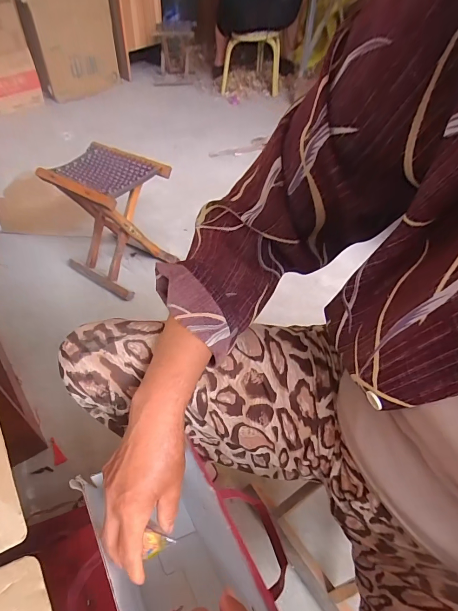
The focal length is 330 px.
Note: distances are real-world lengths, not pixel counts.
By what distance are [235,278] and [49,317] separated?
3.098 feet

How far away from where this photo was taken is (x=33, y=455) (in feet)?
2.171

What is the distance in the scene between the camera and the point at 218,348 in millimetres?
306

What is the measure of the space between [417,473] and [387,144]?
240 mm

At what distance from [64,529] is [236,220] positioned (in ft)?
1.770

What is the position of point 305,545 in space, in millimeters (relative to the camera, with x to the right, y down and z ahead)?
(152, 479, 593)

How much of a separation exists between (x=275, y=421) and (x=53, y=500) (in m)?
0.561

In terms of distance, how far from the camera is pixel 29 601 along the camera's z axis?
17.3 centimetres

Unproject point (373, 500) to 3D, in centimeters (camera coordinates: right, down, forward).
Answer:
(14.5, 20.4, 33.0)

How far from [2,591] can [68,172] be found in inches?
41.95

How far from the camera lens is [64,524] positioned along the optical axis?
45.7 centimetres

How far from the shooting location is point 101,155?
3.600ft

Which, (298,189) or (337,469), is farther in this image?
(337,469)

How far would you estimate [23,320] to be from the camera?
1004mm

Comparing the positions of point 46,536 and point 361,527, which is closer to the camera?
point 361,527

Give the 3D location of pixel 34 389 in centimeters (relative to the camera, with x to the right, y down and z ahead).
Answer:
(-54.2, 23.6, 81.3)

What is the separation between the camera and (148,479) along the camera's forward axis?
24.6 cm

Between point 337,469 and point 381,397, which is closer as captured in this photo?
point 381,397

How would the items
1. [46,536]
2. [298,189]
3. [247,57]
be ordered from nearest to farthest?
[298,189] → [46,536] → [247,57]

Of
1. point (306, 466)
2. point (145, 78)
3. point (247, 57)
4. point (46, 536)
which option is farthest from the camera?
point (145, 78)

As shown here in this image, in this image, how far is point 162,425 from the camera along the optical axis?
0.850 ft

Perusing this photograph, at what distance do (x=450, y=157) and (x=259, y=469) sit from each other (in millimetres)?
377

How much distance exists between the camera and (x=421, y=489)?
10.77 inches
